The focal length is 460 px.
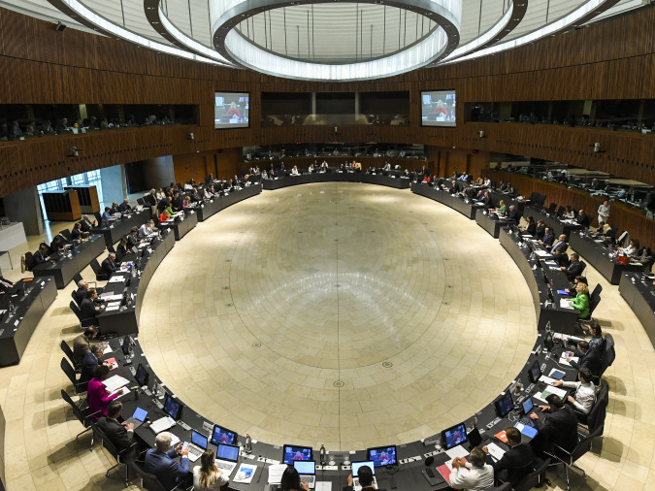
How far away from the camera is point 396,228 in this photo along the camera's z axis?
665 inches

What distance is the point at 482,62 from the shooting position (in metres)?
20.7

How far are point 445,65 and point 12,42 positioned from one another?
17835 mm

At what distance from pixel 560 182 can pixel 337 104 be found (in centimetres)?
1494

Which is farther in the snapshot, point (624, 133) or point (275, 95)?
point (275, 95)

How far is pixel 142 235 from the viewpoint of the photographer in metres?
14.2

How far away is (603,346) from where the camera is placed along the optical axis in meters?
6.96

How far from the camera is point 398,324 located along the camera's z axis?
33.4ft

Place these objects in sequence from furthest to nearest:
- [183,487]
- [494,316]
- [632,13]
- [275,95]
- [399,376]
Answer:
[275,95] → [632,13] → [494,316] → [399,376] → [183,487]

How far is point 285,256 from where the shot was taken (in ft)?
47.1

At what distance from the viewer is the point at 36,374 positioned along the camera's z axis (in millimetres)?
8227

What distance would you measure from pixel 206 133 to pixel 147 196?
5710 mm

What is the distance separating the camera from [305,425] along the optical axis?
7.06 meters

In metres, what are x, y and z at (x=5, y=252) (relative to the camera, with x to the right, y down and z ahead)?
(-8.86, 0.22, 12.78)

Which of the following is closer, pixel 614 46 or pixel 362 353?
pixel 362 353

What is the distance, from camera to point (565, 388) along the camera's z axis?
6.47 meters

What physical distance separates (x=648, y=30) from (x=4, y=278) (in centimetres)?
1886

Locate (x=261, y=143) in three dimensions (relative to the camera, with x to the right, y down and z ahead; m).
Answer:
(-3.75, -5.79, 26.39)

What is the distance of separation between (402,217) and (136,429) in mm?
13991

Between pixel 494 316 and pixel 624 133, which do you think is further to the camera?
pixel 624 133

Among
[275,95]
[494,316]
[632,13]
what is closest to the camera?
[494,316]

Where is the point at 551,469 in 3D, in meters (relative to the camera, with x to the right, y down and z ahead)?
(2.94, 2.93, 5.79)

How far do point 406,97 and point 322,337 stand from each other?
2146cm
